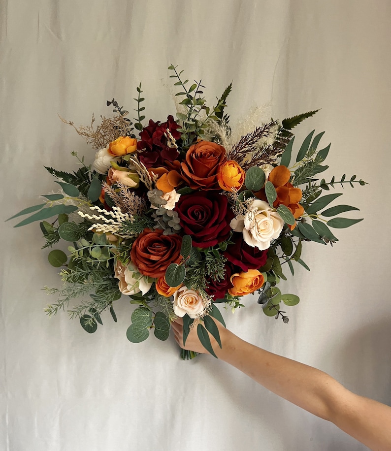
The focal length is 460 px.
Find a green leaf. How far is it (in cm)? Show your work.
Position in the image: (47, 213)
Edge pixels: (14, 225), (77, 207)
Size in the image = √((77 - 14)² + (225 - 207)²) = 66 px
Physical size ≈ 10.5 cm
Depth = focal length · physical size / size in the image = 460 · 10.5 / 66 = 73.2 cm
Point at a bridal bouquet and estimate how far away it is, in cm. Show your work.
Position in the image: (187, 215)
Edge pixels: (49, 255), (354, 176)
Size in the image = √((354 - 49)² + (255 - 176)²) = 315 px
Physical size ≈ 51.8 cm
Depth = focal length · physical size / size in the image = 460 · 51.8 / 315 = 75.6 cm
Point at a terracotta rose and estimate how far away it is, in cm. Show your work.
Position in the image: (155, 252)
Edge pixels: (132, 262), (181, 241)
Size in the image = √((181 - 132)² + (262 - 241)²) = 53 px
Physical size ≈ 8.2 cm
Depth = focal length · physical size / size in the image = 460 · 8.2 / 53 = 71.2 cm
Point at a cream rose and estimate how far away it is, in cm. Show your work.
Position in the image: (259, 225)
Edge pixels: (231, 226), (283, 224)
Size in the image = √((283 - 231)² + (226 - 224)²) = 52 px
Physical size ≈ 7.9 cm
Depth = focal length · physical size / size in the image = 460 · 7.9 / 52 = 69.9 cm
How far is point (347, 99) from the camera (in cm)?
102.4
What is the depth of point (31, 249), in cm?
94.1
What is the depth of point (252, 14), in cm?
97.2
